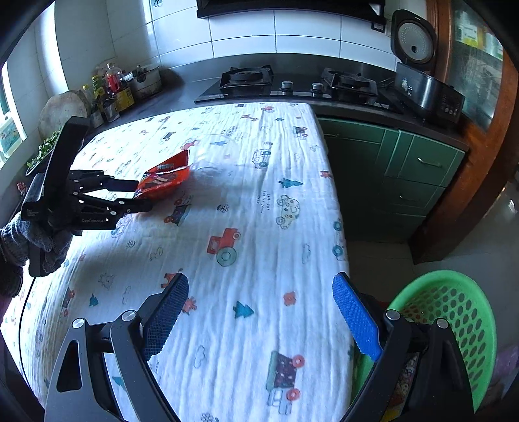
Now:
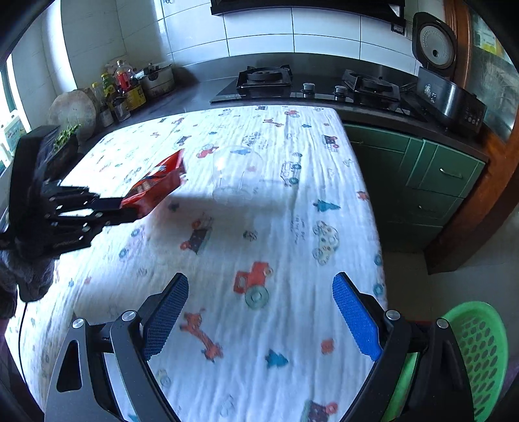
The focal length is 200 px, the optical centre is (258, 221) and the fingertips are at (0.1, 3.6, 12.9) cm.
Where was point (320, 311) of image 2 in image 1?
[282, 267]
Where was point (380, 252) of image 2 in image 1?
[340, 220]
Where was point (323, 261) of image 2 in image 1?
[285, 226]
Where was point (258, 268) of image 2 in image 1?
[228, 233]
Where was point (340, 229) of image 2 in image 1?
[302, 201]
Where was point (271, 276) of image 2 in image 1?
[239, 239]
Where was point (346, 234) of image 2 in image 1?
[307, 205]
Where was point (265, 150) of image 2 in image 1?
[240, 140]
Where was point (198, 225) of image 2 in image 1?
[179, 202]
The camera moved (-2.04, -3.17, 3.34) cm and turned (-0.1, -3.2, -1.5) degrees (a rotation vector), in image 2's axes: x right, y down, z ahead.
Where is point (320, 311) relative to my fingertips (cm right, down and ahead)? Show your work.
Match in image 1: (282, 267)
Lens distortion: too large to triangulate
Estimated depth ≈ 15.0 cm
Right of the camera ≈ 5.2 cm
Down from the camera ≈ 7.6 cm
Offset = (right, down, depth) − fingertips = (5.2, 7.6, 15.0) − (0.1, 3.6, 12.9) = (5.1, 4.0, 2.1) cm
Would the fingertips close on that exact spot? no
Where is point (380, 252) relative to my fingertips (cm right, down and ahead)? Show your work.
Match in image 1: (340, 220)
Lens distortion: too large to triangulate
Estimated depth ≈ 17.7 cm
Right of the camera ≈ 12.5 cm
Down from the camera ≈ 3.3 cm
Offset = (right, down, depth) − fingertips = (12.5, 3.3, 17.7) − (0.1, 3.6, 12.9) = (12.4, -0.3, 4.8) cm
Would the fingertips close on that exact spot? no
